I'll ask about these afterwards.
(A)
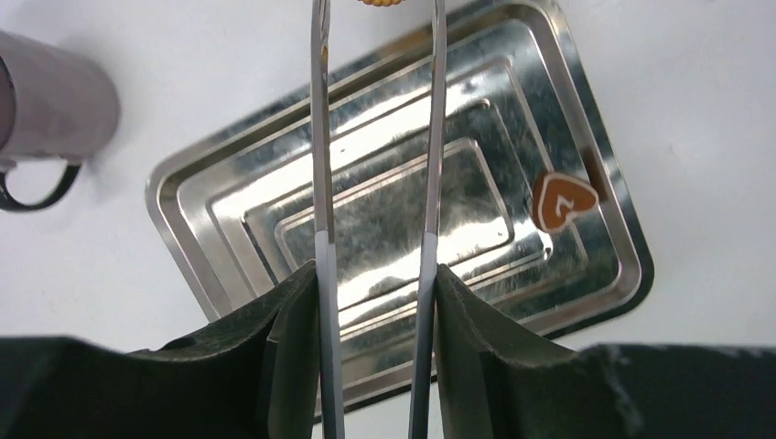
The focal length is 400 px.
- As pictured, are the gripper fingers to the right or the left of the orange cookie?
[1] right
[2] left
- [2] left
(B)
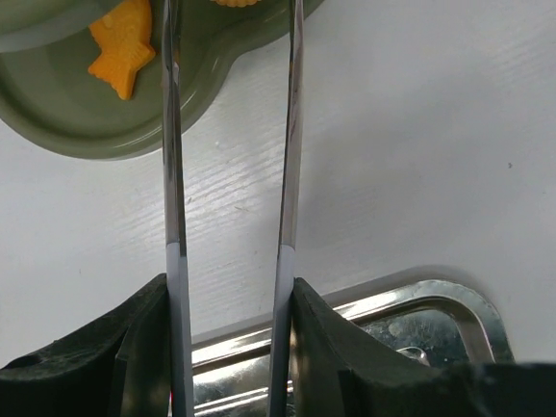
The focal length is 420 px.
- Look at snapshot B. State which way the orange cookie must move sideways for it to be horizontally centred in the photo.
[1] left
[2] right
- [2] right
